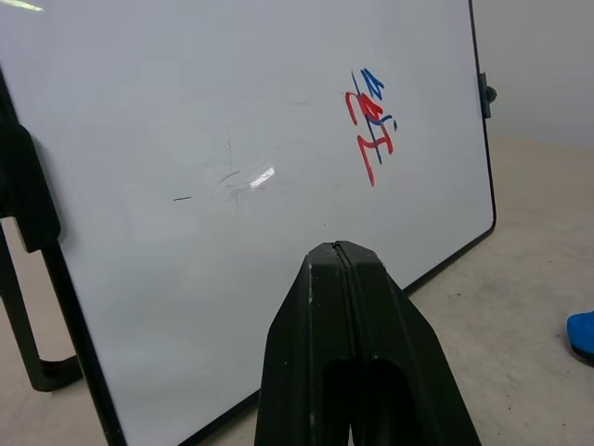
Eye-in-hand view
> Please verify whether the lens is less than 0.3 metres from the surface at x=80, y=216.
Yes
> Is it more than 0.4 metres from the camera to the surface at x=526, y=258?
No
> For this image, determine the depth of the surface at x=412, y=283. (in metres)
0.212 metres
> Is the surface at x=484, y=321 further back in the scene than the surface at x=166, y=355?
Yes
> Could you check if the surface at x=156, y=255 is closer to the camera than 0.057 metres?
No
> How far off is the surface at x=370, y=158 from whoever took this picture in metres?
0.184 metres
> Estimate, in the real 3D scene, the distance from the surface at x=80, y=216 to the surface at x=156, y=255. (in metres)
0.025 metres
